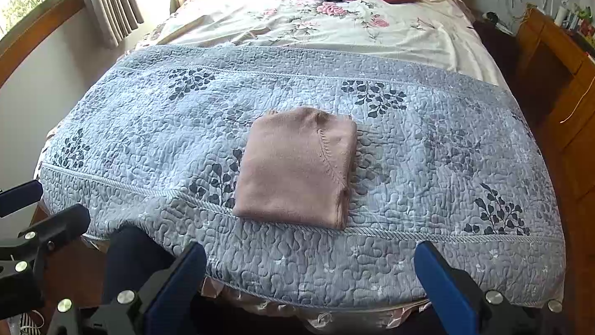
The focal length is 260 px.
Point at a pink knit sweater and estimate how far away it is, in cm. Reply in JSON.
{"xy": [299, 152], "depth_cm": 51.2}
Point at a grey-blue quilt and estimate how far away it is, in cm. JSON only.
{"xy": [449, 167], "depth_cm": 54.3}
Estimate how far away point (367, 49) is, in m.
0.849
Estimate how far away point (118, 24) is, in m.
1.035
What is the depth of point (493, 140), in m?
0.593
